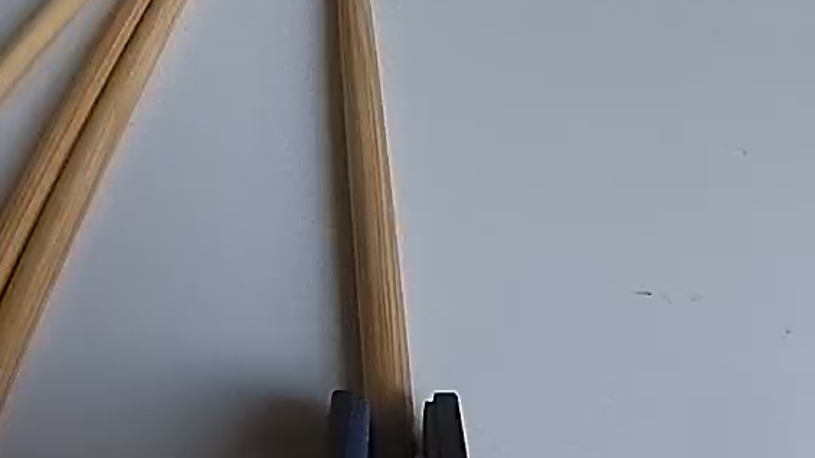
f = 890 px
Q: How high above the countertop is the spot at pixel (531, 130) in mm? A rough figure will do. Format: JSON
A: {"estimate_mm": 0}
